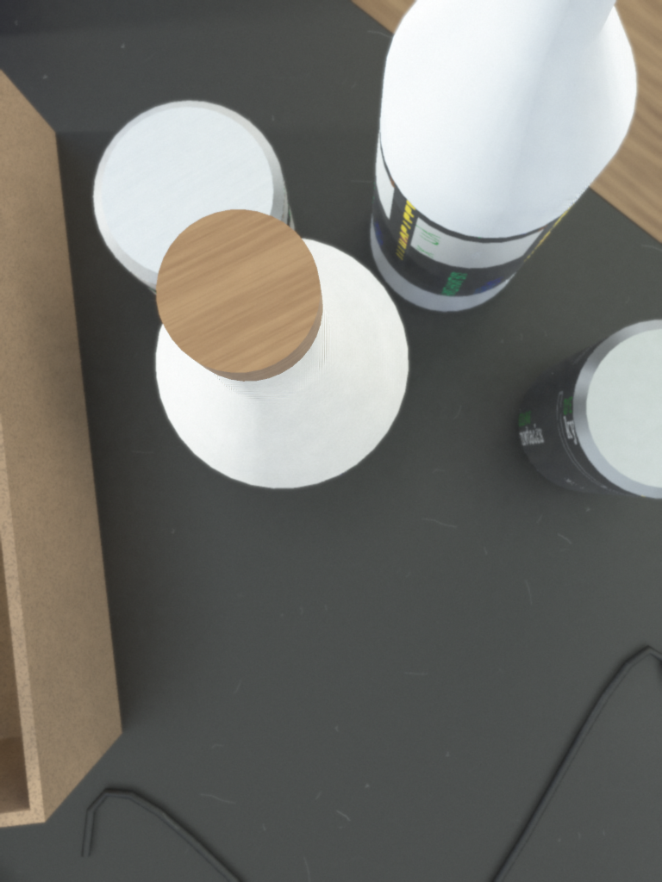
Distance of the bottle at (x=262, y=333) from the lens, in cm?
17.6
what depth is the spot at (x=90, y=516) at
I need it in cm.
46.3
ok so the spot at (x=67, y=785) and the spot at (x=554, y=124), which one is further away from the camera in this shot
spot at (x=67, y=785)
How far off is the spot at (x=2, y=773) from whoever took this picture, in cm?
40.9
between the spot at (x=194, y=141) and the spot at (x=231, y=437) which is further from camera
spot at (x=194, y=141)
